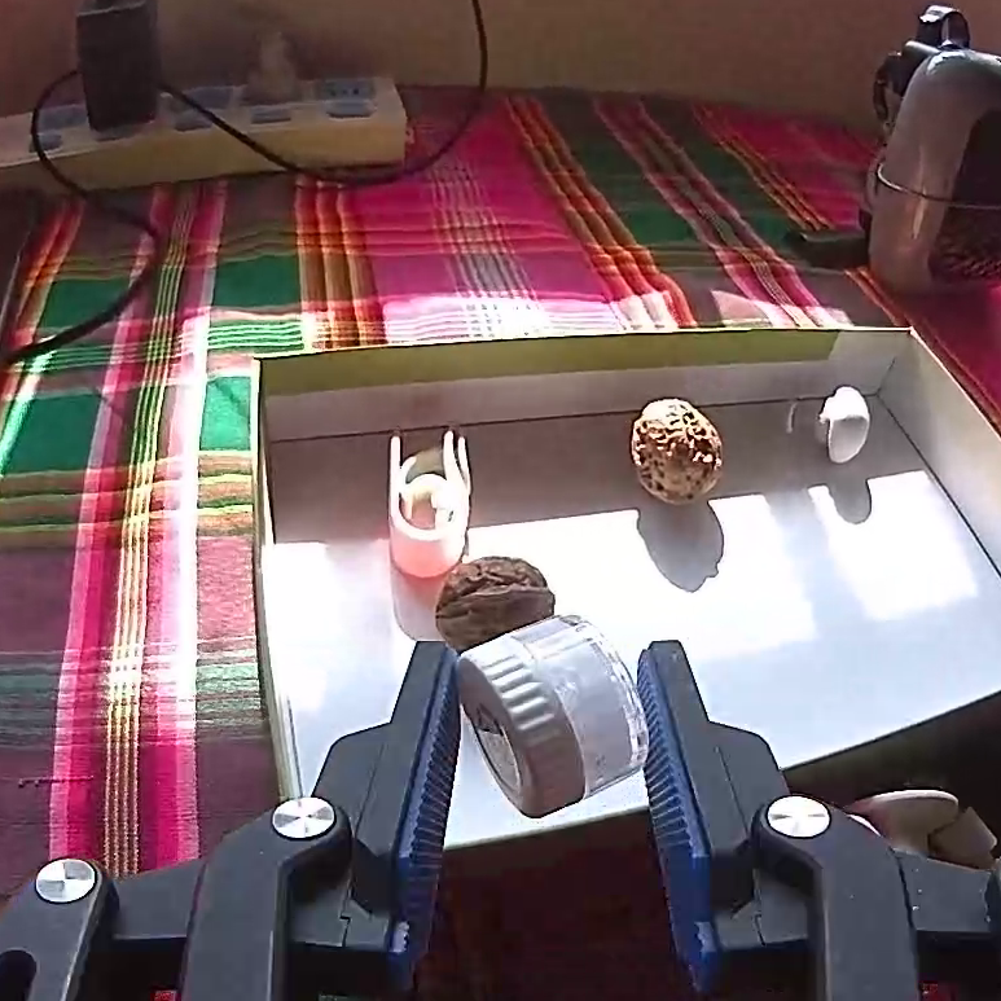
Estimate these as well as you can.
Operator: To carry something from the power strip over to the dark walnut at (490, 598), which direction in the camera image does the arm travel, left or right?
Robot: right
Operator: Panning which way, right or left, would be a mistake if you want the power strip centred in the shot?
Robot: right
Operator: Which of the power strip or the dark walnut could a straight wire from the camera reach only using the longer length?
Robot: the power strip
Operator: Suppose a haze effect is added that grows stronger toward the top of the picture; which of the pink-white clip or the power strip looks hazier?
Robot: the power strip
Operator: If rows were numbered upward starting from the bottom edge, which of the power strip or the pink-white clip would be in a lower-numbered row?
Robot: the pink-white clip
